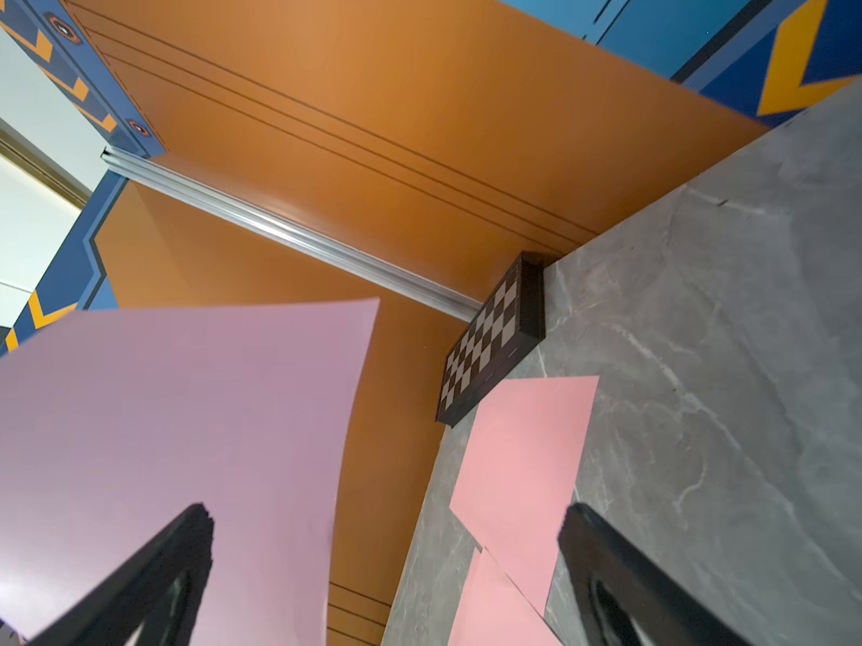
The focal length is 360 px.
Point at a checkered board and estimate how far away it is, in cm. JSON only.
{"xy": [504, 331], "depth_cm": 55.1}
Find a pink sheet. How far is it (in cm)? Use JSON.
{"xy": [497, 619], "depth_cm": 38.0}
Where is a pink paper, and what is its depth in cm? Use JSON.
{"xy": [518, 473], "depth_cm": 44.1}
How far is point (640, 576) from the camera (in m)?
0.07
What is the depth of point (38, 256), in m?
1.95
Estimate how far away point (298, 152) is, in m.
0.58
